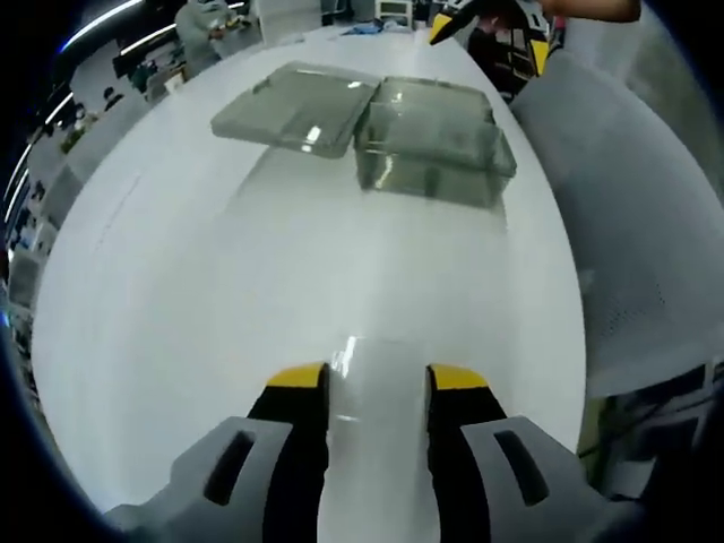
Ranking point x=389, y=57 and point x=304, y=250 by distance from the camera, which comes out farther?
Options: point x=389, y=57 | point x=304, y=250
point x=389, y=57

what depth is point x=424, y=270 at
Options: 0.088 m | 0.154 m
0.154 m

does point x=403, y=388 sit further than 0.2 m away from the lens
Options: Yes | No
No

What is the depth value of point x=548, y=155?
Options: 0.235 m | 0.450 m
0.235 m

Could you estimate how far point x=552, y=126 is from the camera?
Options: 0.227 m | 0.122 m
0.227 m

